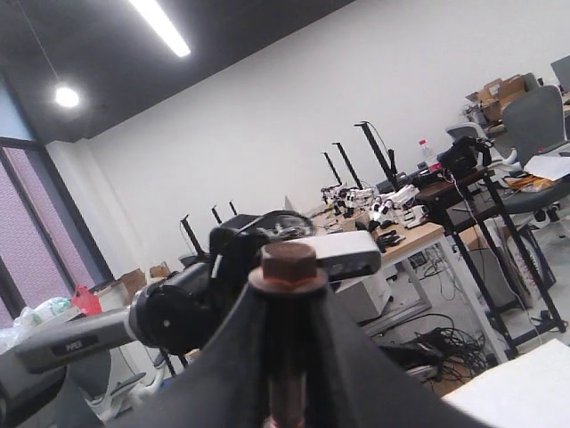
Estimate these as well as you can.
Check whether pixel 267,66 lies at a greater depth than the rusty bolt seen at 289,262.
yep
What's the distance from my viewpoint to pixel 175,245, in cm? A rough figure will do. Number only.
528
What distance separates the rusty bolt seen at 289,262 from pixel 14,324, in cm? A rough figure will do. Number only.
370
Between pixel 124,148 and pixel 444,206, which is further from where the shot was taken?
pixel 124,148
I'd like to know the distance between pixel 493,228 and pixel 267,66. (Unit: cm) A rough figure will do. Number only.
338
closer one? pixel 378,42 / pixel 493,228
pixel 493,228
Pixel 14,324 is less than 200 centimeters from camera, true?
nope
